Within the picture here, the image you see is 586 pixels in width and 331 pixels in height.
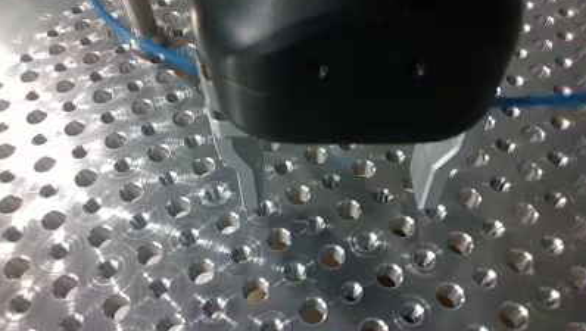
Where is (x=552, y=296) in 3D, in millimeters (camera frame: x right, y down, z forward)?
(85, 43, 143)

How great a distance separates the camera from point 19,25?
23.8cm

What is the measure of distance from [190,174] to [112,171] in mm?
31

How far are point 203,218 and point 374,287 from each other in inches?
2.61

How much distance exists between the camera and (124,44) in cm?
22.6

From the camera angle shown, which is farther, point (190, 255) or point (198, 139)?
point (198, 139)

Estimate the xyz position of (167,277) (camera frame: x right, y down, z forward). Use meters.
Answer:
(-0.043, 0.038, 0.152)

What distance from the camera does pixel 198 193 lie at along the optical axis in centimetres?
17.2

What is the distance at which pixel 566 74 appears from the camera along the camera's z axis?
20.3 cm

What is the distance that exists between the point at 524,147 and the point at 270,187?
104mm

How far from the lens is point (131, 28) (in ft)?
0.760

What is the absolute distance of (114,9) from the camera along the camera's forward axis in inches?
9.59

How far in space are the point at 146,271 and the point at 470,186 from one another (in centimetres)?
12.2

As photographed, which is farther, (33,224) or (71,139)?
(71,139)

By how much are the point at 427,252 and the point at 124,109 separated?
14.0 cm

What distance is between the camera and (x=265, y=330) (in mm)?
141

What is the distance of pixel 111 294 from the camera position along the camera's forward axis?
0.150 m

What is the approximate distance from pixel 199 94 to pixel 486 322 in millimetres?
147

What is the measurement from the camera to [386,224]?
0.161 metres

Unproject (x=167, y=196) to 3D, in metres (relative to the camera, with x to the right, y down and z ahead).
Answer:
(-0.048, 0.012, 0.172)

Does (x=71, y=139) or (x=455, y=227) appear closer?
(x=455, y=227)
